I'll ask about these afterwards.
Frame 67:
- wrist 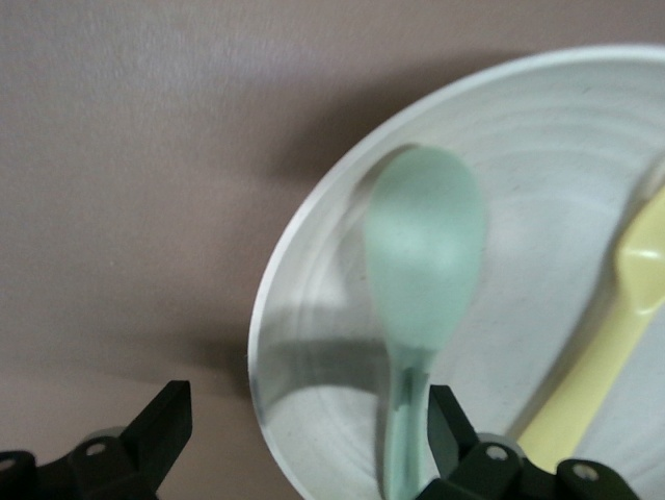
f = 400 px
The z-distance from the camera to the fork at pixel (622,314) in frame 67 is 15 cm.
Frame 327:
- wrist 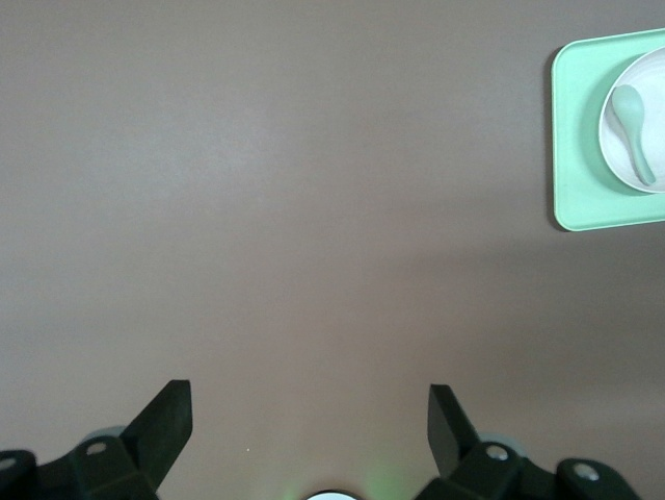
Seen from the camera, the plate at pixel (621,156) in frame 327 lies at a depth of 58 cm.
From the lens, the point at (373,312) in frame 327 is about 64 cm away.
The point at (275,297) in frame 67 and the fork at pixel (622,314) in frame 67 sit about 13 cm from each other.
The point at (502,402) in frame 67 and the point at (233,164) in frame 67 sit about 14 cm from each other.
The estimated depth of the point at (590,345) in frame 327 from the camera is 64 cm.
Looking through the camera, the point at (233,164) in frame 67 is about 14 cm away.
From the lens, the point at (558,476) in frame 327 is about 10 cm away.
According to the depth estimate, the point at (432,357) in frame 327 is 65 cm from the camera.
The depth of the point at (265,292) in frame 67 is 13 cm.
